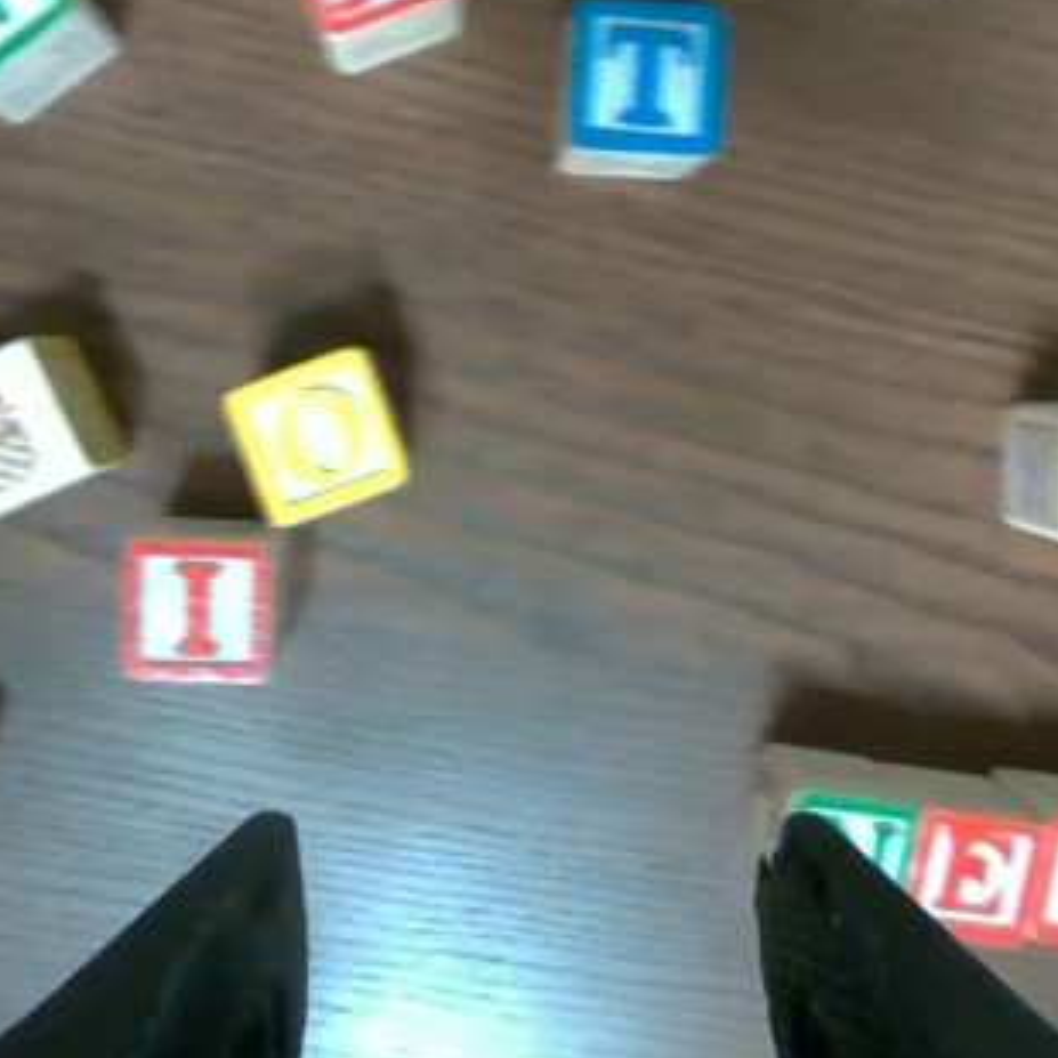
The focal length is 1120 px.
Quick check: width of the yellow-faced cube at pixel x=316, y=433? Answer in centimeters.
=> about 3.1 centimeters
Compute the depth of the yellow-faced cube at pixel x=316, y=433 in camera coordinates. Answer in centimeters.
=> about 22.8 centimeters
